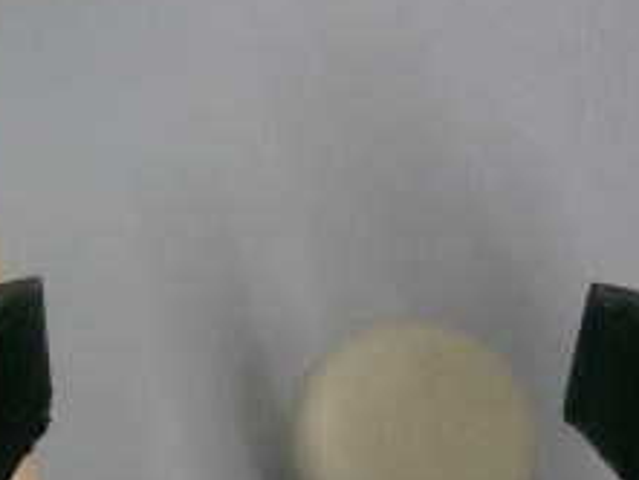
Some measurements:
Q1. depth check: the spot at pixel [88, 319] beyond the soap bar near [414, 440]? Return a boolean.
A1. true

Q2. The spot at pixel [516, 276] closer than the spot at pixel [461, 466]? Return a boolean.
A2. false

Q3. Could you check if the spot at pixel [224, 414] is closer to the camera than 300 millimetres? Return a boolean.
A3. true

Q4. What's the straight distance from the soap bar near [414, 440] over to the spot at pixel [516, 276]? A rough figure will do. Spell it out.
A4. eighty-three millimetres

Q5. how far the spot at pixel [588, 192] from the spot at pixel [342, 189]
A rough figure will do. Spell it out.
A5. eighty-eight millimetres

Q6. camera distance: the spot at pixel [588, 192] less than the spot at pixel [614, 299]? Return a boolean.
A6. false

